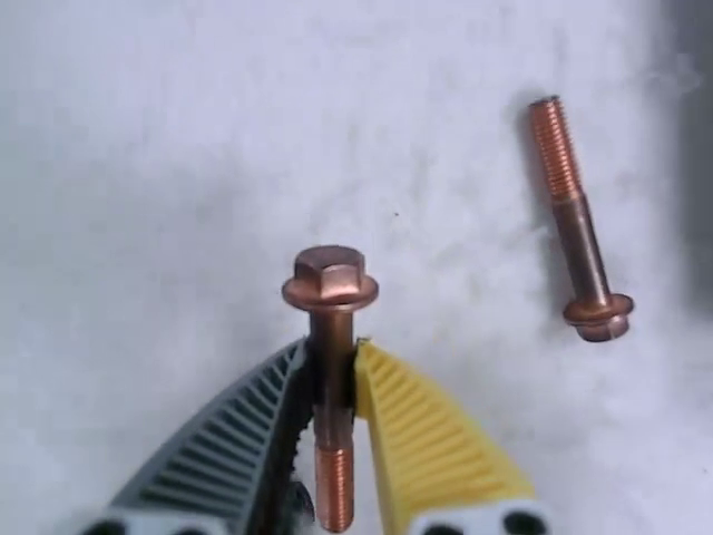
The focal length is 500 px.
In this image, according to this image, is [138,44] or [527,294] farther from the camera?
[527,294]

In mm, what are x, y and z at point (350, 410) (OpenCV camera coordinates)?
(-2, 32, 114)

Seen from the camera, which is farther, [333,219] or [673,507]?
[673,507]

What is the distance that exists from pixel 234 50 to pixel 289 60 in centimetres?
1.5

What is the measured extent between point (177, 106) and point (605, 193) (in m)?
0.128

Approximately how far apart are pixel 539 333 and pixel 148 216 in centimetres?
12.8

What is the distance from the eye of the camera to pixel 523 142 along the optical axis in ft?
0.482

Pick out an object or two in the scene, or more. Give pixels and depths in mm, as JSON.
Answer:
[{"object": "copper bolt", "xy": [330, 279], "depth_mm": 106}]

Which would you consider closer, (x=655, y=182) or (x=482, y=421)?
(x=655, y=182)

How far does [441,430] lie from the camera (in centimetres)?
9.2

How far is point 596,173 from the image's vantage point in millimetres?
150

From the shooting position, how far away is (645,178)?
0.495 ft

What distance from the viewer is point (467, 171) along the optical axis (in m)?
0.149

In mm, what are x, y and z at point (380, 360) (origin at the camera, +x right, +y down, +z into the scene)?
(5, 21, 113)

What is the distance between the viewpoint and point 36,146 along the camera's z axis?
0.479 ft

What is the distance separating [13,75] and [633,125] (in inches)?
6.96

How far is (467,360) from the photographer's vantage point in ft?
0.546

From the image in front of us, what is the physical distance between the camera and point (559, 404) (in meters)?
0.171
